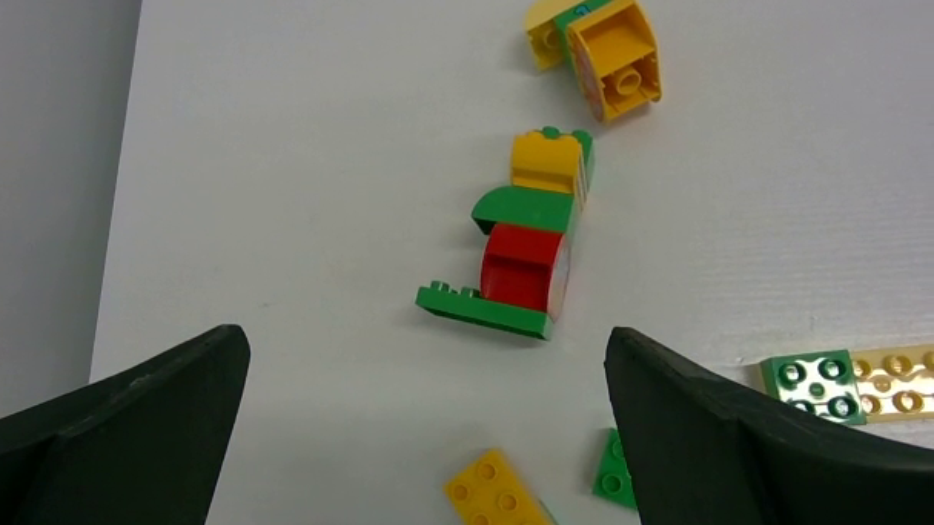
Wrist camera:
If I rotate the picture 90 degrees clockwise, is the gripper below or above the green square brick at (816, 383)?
above
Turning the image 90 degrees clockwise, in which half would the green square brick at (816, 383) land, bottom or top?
bottom
